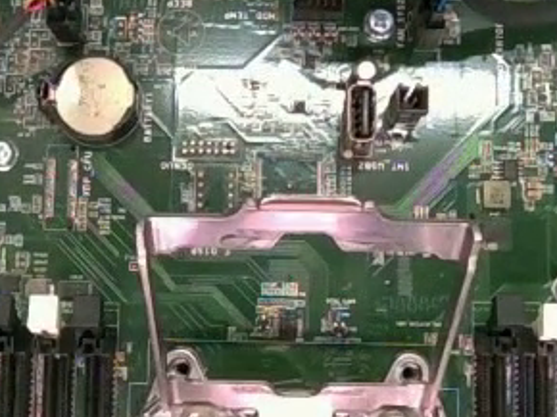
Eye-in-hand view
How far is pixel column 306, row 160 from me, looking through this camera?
19.3 cm.
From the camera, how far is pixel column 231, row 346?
18.4 cm.
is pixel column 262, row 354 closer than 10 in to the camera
Yes.
